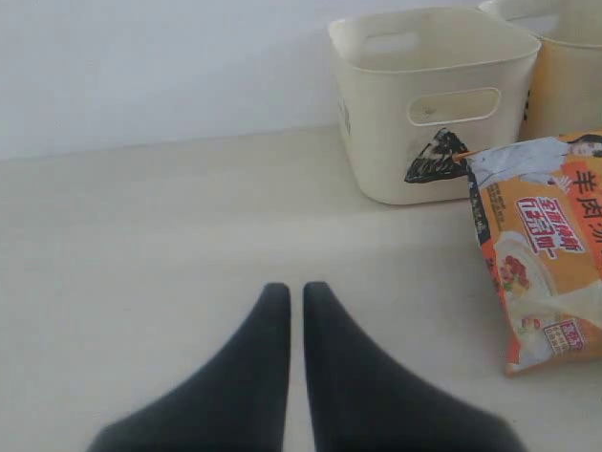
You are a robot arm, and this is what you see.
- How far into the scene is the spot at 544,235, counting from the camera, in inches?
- 11.3 inches.
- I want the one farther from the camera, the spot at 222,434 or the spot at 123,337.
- The spot at 123,337.
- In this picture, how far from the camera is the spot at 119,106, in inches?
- 26.2 inches.
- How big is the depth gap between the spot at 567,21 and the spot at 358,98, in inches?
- 5.8 inches.
